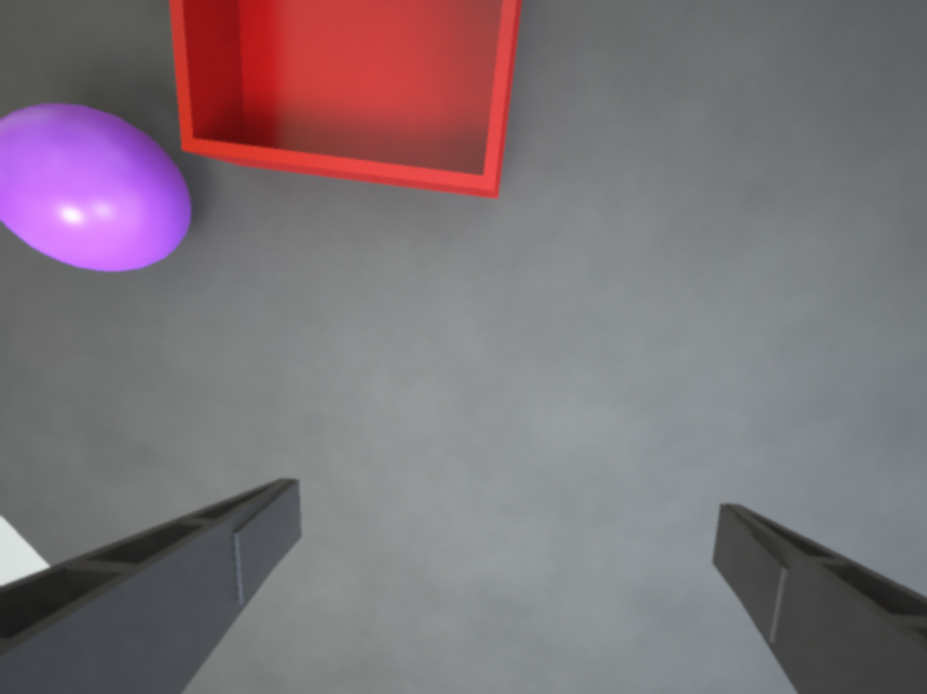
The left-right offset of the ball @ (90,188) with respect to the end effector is 16 cm to the left.
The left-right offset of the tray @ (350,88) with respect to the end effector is 7 cm to the left.
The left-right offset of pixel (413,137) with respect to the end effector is 5 cm to the left.
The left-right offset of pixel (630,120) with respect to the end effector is 5 cm to the right.
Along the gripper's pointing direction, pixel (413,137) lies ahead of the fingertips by 13 cm.
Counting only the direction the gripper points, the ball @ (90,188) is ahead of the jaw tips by 7 cm.
